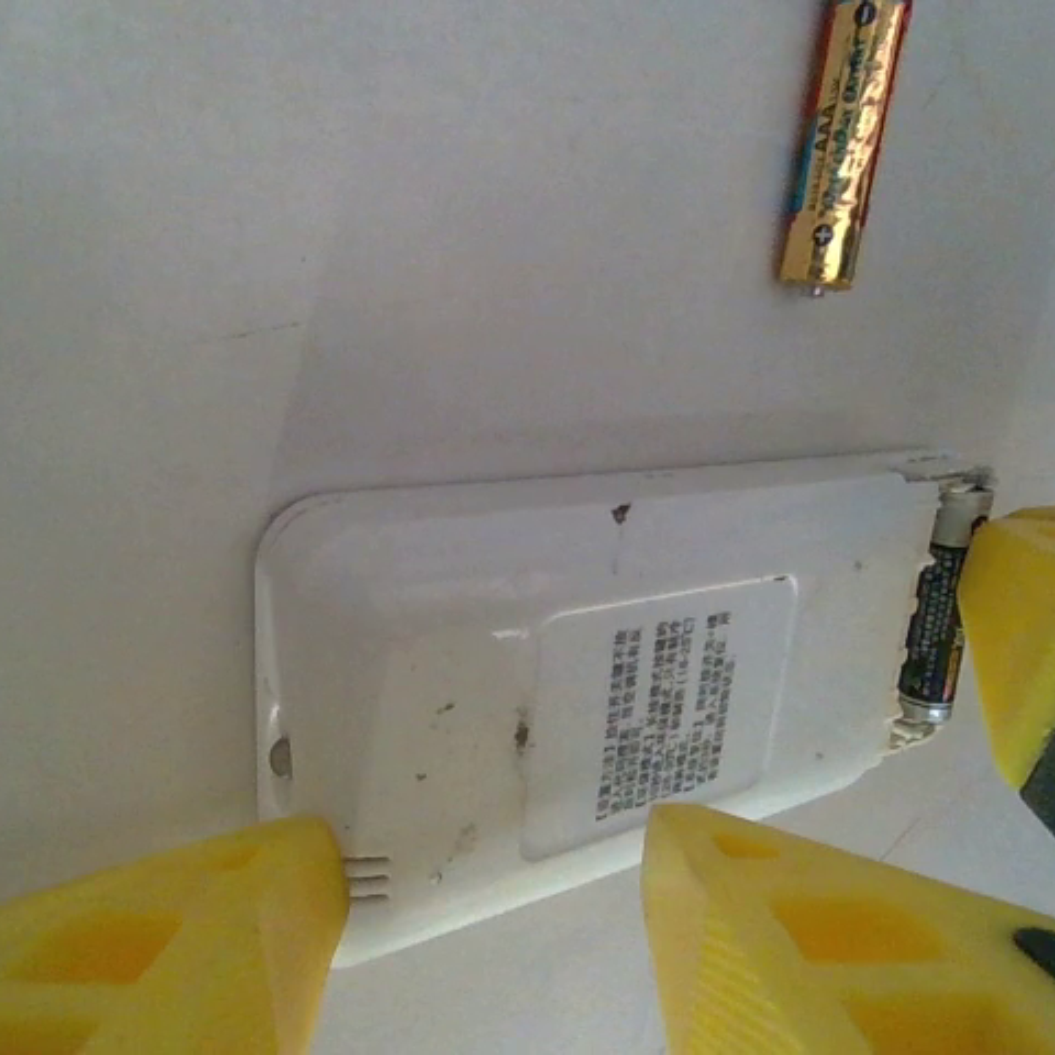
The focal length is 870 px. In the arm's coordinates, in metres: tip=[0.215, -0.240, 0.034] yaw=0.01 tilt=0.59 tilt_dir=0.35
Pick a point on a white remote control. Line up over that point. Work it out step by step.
White remote control: pixel (530, 662)
Going straight down, the gripper lands at: (475, 844)
Gap right in the image ≈ 0.006 m
Gap up in the image ≈ 0.021 m
Image right, in the arm's axes = (cos(yaw), sin(yaw)) = (cos(0.01), sin(0.01)) = (1.000, 0.010)
Image up, in the arm's axes = (-sin(yaw), cos(yaw)) = (-0.010, 1.000)
Move = gap right · image right + gap up · image up = 0.006 · (1.000, 0.010) + 0.021 · (-0.010, 1.000) = (0.006, 0.021) m
Goal = tip + move = (0.215, -0.240) + (0.006, 0.021) = (0.221, -0.219) m
Length of the move = √(0.006² + 0.021²) = 0.022 m
Lined up before moving (within 0.02 m)? 0.022 ≥ 0.02, so no
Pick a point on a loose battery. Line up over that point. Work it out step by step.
Loose battery: pixel (842, 143)
Going straight down, the gripper lands at: (475, 844)
Gap right in the image ≈ 0.063 m
Gap up in the image ≈ 0.076 m
Image right, in the arm's axes = (cos(yaw), sin(yaw)) = (cos(0.01), sin(0.01)) = (1.000, 0.010)
Image up, in the arm's axes = (-sin(yaw), cos(yaw)) = (-0.010, 1.000)
Move = gap right · image right + gap up · image up = 0.063 · (1.000, 0.010) + 0.076 · (-0.010, 1.000) = (0.062, 0.077) m
Goal = tip + move = (0.215, -0.240) + (0.062, 0.077) = (0.277, -0.163) m
Length of the move = √(0.062² + 0.077²) = 0.099 m
Lined up before moving (within 0.02 m)? 0.099 ≥ 0.02, so no
